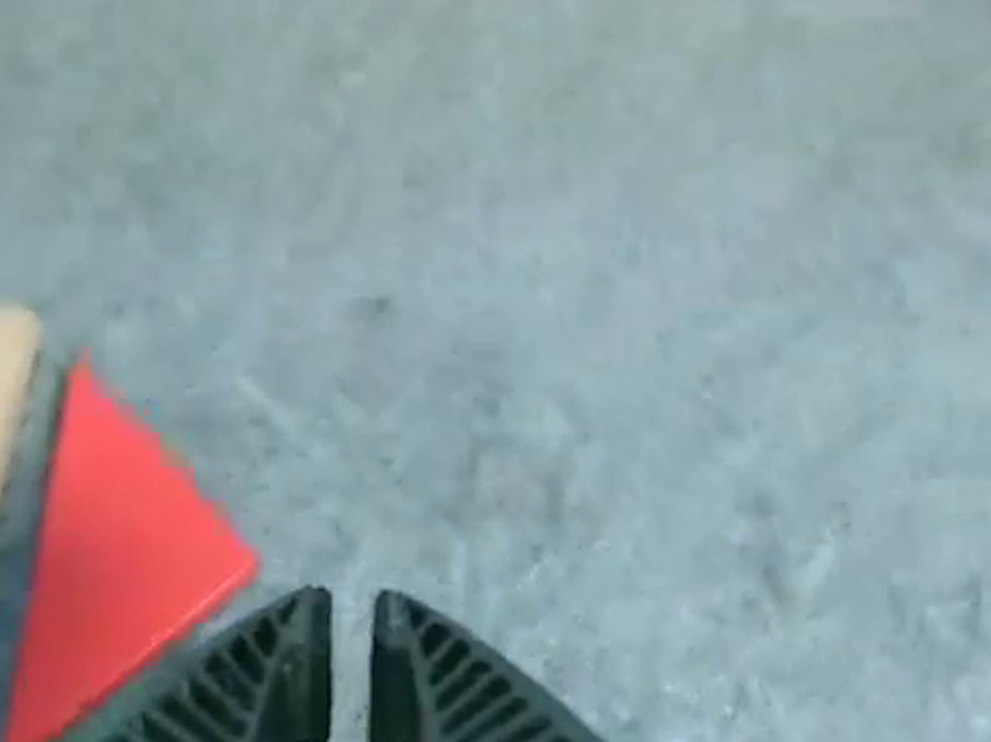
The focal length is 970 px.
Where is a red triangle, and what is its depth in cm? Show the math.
Position in the image: (139, 557)
Endpoints: (38, 561), (230, 594)
Span in pixels = √((230 - 38)² + (594 - 561)²) = 195 px
True span ≈ 4.3 cm
Distance from the camera = focal length · true span / span in pixels = 970 · 4.3 / 195 = 21.4 cm
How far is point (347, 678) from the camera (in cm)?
21.9
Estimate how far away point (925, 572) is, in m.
0.245
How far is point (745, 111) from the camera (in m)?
0.304
